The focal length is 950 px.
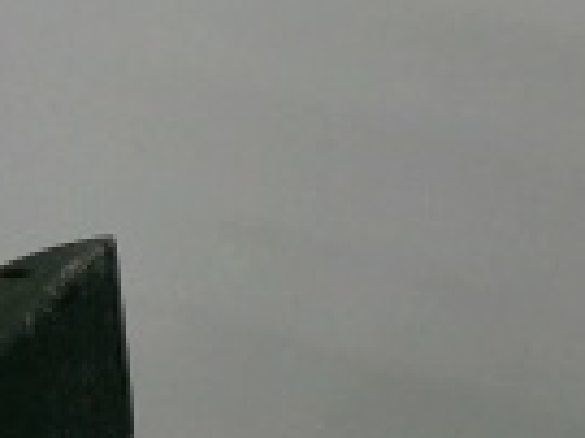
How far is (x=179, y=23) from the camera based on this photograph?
0.17 meters

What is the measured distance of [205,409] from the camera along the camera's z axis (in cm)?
13.2

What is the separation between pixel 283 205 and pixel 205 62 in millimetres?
33

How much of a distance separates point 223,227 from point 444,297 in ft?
0.12

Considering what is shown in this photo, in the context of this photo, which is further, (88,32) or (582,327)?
(88,32)

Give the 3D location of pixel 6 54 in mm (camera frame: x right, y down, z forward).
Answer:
(-48, -28, 171)

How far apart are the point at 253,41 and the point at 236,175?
28mm

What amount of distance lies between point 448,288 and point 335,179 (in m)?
0.03

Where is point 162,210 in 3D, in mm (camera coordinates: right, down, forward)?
(-19, -1, 150)

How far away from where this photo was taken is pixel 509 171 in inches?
5.79

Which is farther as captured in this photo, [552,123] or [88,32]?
[88,32]

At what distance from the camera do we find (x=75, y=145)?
15.9cm

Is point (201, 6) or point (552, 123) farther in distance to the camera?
point (201, 6)

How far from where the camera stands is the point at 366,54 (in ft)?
0.54

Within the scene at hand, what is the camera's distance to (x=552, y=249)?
5.48 inches

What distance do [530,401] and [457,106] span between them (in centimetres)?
5.2

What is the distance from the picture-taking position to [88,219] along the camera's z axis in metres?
0.15

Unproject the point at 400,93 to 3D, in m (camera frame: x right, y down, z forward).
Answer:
(0.019, -0.021, 0.158)

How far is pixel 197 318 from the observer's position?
0.14 m

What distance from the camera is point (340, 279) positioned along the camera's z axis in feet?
0.46
